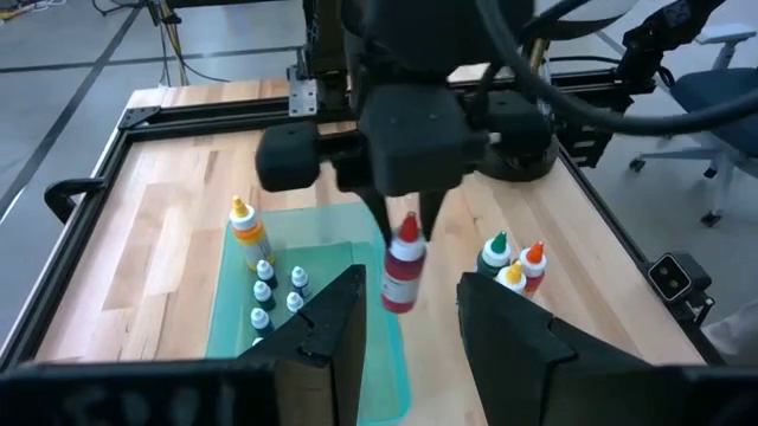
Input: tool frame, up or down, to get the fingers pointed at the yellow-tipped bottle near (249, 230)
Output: down
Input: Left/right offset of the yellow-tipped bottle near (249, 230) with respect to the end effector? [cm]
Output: left by 16.2 centimeters
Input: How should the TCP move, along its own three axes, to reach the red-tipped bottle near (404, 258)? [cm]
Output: right by 0.6 centimeters / down by 7.8 centimeters / forward by 17.5 centimeters
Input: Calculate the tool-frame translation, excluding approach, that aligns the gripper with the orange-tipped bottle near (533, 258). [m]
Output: right by 0.139 meters / down by 0.114 meters
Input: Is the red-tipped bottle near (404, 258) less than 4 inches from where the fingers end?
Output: no
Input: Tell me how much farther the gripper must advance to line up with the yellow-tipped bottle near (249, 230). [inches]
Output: 12.1 inches
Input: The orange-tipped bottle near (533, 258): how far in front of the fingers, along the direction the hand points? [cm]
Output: 24.8 centimeters
